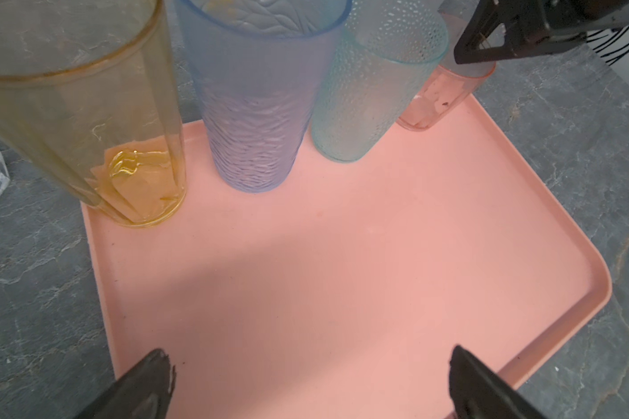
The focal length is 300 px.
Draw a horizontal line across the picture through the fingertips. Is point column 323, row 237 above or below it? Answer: Above
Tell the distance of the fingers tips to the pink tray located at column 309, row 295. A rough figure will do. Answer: About 0.12 m
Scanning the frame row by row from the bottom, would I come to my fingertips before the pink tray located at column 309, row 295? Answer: Yes
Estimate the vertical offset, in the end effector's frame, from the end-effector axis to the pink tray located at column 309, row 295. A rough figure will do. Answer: 0.07 m down
